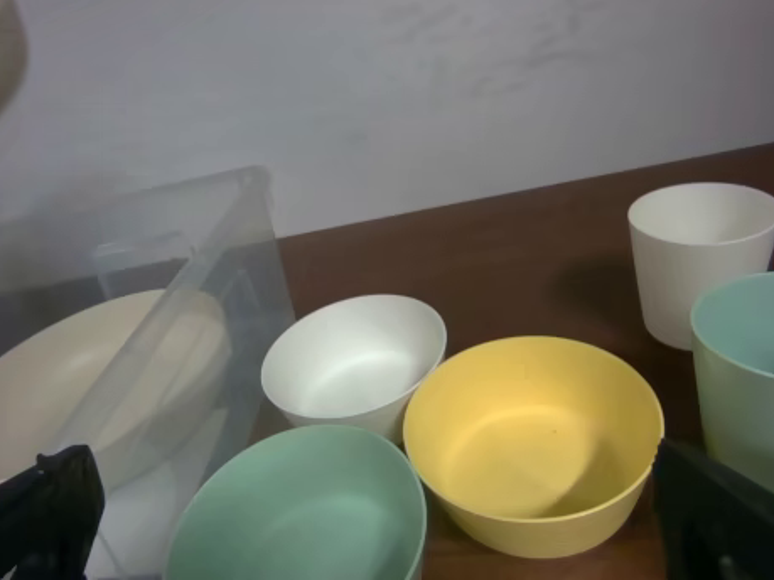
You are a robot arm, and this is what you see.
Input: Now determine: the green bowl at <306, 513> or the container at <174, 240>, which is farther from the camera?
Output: container
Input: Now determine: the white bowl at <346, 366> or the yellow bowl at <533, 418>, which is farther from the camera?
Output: white bowl
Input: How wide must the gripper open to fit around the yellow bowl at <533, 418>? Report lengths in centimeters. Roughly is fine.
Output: 12
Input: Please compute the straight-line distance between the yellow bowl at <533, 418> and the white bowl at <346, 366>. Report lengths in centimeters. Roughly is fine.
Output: 14
